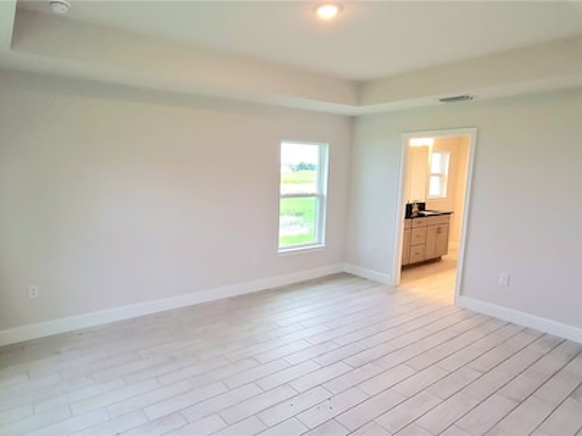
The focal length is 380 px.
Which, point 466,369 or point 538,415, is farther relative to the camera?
point 466,369

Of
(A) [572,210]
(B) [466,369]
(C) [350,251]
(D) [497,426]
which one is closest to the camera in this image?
(D) [497,426]

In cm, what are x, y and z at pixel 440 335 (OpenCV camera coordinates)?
(133, 108, 369)

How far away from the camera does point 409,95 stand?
402cm

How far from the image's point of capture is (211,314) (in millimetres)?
3834

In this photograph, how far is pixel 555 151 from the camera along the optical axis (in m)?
3.78

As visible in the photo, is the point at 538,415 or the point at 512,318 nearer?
the point at 538,415

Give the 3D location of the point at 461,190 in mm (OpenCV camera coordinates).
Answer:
(3133, -515, 7608)

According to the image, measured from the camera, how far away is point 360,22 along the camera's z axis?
265cm

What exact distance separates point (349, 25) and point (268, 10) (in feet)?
1.98

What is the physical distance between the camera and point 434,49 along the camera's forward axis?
3267 millimetres

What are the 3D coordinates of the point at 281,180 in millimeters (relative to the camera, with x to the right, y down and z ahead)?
(-144, -468, 4760)

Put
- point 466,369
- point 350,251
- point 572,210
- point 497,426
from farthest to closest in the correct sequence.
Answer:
point 350,251 > point 572,210 > point 466,369 > point 497,426

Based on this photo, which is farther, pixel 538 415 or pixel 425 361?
pixel 425 361

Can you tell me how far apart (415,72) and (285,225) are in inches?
88.2

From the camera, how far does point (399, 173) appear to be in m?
4.93

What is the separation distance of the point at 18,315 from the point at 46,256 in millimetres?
545

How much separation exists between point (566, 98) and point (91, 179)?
424 cm

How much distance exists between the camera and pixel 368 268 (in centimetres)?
540

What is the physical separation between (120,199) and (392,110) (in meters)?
3.32

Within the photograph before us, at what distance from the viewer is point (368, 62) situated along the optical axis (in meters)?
3.61

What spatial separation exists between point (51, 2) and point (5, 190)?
1518 millimetres

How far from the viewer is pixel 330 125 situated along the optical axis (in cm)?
507
